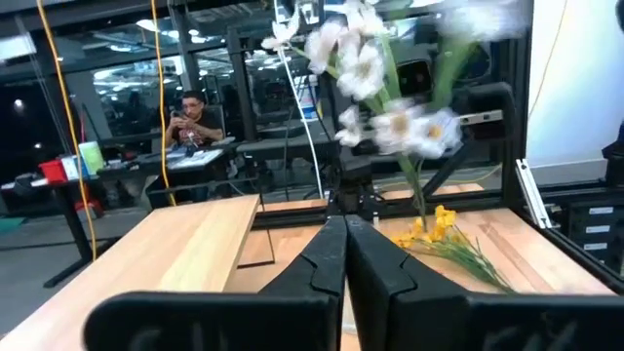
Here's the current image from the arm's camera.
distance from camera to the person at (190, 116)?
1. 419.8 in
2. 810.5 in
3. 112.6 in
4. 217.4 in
3. 112.6 in

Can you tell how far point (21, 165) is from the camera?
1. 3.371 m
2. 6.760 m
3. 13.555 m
1. 3.371 m

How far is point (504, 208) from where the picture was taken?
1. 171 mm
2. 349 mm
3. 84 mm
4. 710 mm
4. 710 mm

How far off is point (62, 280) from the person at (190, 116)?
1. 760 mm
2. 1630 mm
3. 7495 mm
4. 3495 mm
2. 1630 mm

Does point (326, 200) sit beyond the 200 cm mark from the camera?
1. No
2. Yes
1. No

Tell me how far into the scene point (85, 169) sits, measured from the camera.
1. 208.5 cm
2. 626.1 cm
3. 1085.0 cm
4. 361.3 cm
1. 208.5 cm

